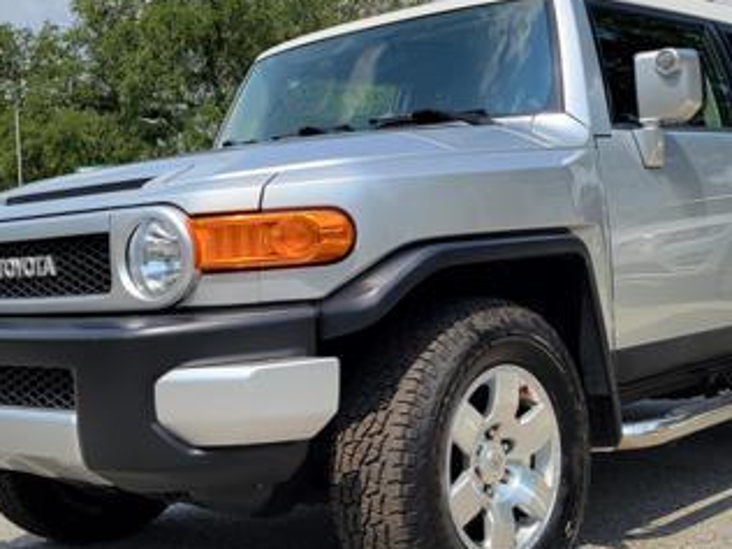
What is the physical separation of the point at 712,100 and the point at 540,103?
3.62 ft

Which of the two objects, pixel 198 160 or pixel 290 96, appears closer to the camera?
pixel 198 160

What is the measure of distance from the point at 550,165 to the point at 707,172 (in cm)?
103

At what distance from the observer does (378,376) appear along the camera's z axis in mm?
3011

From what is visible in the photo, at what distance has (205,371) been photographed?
2.78m

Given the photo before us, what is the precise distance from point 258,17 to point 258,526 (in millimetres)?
43180

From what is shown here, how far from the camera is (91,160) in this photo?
5062cm

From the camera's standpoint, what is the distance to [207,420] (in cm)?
277

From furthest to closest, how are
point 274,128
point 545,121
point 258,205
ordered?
point 274,128 → point 545,121 → point 258,205

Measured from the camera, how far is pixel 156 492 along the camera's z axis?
2.94 meters

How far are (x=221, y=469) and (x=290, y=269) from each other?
0.52m

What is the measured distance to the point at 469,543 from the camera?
312 centimetres

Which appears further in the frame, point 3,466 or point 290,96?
point 290,96

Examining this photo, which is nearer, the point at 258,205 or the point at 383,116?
the point at 258,205

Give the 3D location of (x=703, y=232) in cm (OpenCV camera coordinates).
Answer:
(124, -15, 419)

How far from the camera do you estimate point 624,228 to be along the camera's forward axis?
3.79 meters

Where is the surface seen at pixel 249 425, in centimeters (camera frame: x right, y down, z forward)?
(-28, 36, 279)

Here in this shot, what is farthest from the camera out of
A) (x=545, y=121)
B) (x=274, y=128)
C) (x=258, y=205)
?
(x=274, y=128)

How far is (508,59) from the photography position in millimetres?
3940

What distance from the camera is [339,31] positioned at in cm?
469

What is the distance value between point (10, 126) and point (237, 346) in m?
54.6

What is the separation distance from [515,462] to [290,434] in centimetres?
76

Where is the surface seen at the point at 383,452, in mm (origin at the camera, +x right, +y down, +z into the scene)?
(44, 448, 2916)
